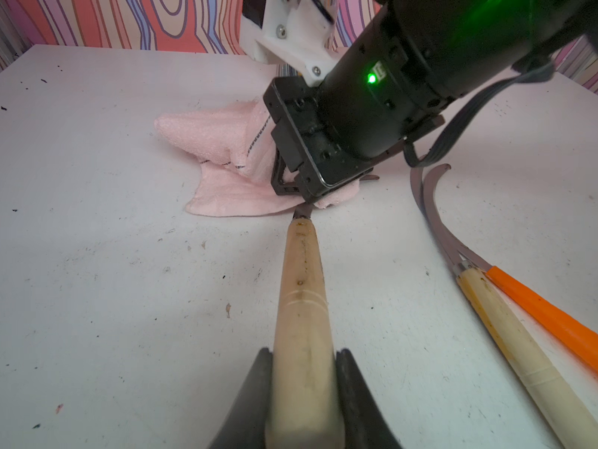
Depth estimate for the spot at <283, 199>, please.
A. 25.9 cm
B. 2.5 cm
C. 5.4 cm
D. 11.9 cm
A. 25.9 cm

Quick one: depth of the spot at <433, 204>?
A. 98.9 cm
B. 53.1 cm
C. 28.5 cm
C. 28.5 cm

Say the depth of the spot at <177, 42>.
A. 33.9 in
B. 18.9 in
B. 18.9 in

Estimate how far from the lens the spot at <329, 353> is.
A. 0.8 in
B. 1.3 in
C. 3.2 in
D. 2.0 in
C. 3.2 in

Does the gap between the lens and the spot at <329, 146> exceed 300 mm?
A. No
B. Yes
A. No

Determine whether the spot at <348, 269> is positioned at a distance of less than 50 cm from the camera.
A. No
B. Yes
B. Yes

